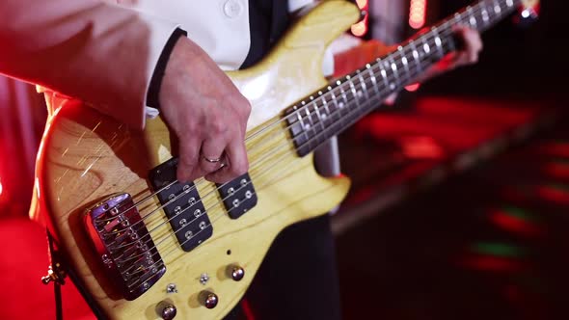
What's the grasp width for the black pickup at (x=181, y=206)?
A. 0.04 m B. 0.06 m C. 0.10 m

A.

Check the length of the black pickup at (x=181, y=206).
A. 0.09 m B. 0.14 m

A.

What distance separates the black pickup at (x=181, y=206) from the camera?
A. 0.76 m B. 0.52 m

A.

